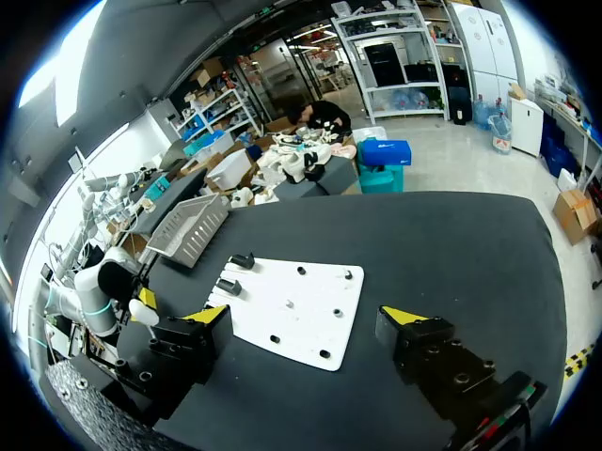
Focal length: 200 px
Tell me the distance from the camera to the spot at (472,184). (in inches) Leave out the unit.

45.4

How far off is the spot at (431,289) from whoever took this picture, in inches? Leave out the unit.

8.9

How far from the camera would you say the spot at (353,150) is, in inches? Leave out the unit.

39.0

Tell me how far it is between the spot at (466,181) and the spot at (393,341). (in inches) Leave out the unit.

70.5

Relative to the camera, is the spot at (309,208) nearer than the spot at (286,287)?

nope

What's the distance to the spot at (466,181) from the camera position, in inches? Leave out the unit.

47.4

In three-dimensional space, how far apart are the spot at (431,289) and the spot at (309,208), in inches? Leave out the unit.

12.3

